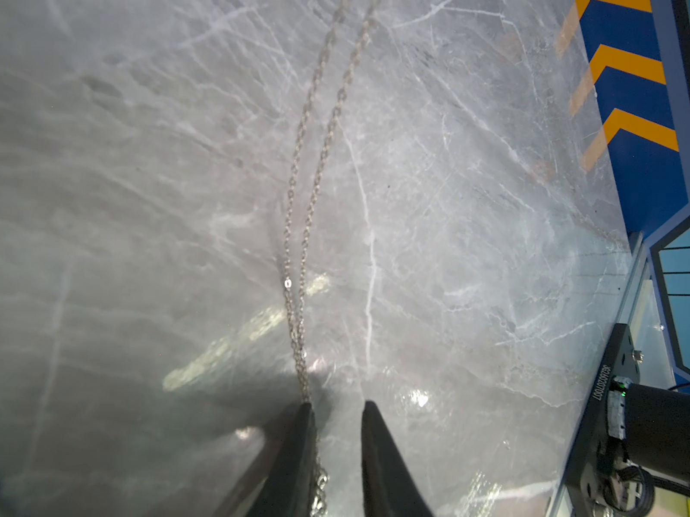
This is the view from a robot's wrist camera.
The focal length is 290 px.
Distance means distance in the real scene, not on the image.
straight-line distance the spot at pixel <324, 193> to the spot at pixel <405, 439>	101 mm
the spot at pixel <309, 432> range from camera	80 mm
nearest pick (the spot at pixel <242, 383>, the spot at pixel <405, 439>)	the spot at pixel <242, 383>
